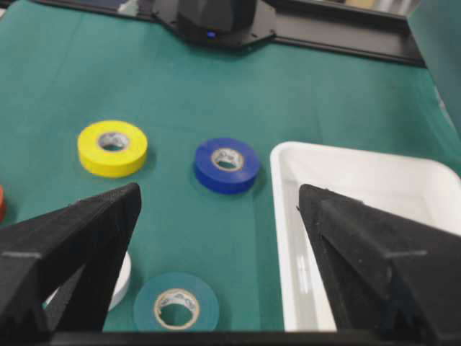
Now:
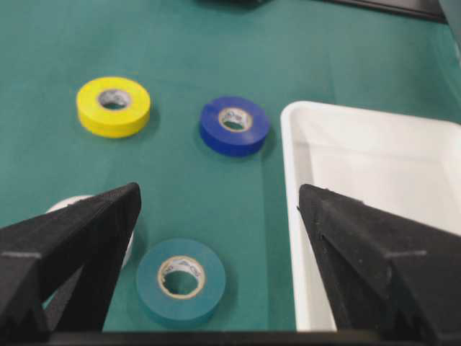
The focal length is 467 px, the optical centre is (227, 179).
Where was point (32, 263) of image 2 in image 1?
on the gripper
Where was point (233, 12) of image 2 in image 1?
[224, 60]
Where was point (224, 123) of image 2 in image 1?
[217, 163]
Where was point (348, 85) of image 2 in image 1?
[334, 126]
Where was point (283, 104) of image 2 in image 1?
[272, 145]
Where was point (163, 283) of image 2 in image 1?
[159, 315]
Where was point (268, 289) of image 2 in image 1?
[260, 321]
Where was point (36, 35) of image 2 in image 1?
[39, 82]
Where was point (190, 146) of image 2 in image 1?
[185, 185]
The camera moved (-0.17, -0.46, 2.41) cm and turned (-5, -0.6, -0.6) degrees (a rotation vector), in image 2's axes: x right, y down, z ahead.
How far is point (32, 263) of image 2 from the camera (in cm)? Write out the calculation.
Same point in image 1: it moves with the camera, so can't triangulate
Depth ≈ 8.7 cm
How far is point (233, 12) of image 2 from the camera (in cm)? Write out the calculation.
Same point in image 1: (224, 60)
Lens distortion: small
With the camera's turn undone = (224, 60) rotated by (5, 0.6, 0.6) degrees = (230, 15)
Parallax in x = 230 − 233 = -3 px, too small to triangulate
Depth ≈ 65.4 cm
